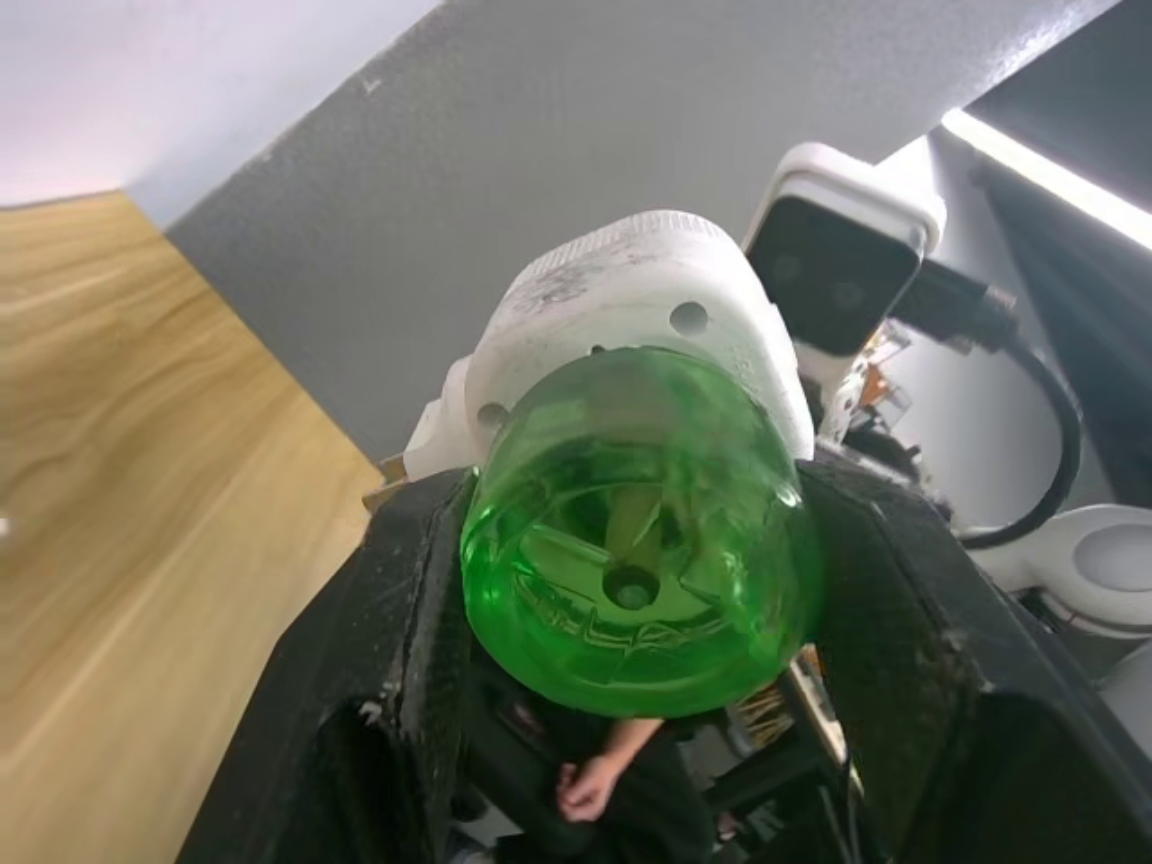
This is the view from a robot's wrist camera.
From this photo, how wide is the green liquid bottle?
Around 0.040 m.

